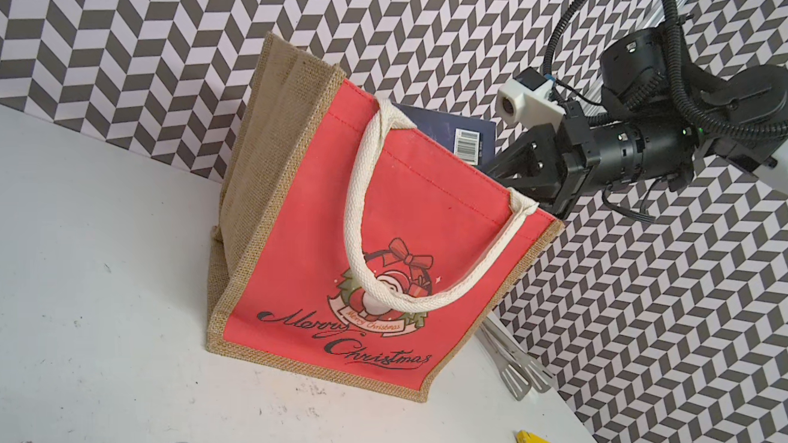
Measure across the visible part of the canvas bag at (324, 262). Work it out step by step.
Physical size ≈ 23.8 cm
Endpoints: (256, 362), (416, 130)
Size in the image = √((416 − 256)² + (362 − 130)²) = 282 px
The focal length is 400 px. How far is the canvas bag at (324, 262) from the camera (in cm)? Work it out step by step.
Distance from the camera = focal length × physical size ÷ size in the image = 400 × 23.8 ÷ 282 = 33.8 cm
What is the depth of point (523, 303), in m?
0.898
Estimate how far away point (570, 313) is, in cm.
82.4
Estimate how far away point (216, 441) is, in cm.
30.6
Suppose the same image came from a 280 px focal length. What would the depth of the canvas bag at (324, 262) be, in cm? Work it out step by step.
Distance from the camera = focal length × physical size ÷ size in the image = 280 × 23.8 ÷ 282 = 23.6 cm
